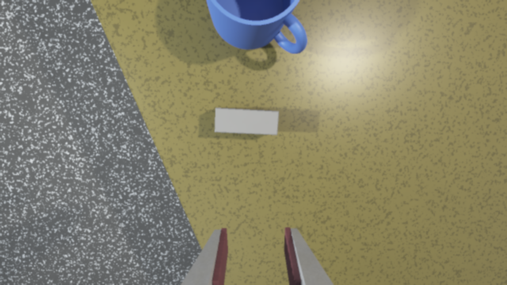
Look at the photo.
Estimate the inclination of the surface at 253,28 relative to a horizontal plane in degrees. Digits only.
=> 90
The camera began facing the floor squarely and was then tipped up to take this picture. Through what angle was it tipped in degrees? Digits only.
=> 10
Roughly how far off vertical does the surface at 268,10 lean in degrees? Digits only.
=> 90
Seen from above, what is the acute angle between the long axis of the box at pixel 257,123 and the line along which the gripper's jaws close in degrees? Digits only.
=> 4
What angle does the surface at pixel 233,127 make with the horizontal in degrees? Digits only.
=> 0
